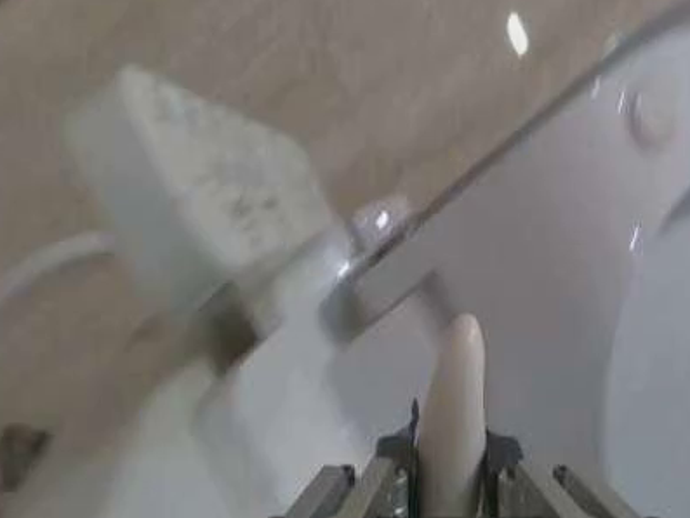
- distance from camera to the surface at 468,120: 67.2 cm
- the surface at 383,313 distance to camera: 35.7 cm
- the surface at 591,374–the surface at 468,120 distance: 39.1 cm
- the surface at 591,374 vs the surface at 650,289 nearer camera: the surface at 591,374
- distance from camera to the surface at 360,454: 33.6 cm
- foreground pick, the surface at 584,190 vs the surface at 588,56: the surface at 584,190
